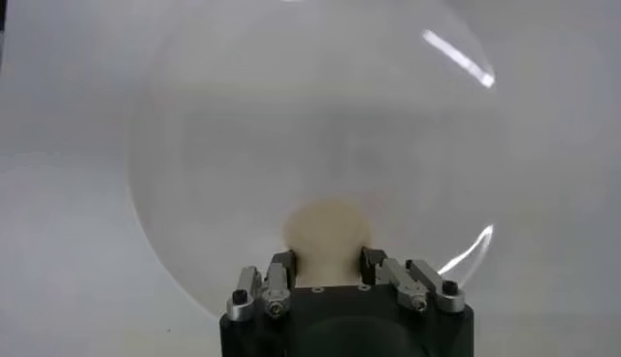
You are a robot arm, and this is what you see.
What's the distance to the spot at [333, 120] from the camera position (mm)? Digits only.
Answer:
280
What distance is the spot at [505, 59] from the camera at (mm)? Digits only.
Answer:
313
What is the distance between the spot at [604, 282] and the spot at [457, 166], measured point to point (mm)? Digits only.
Answer:
198
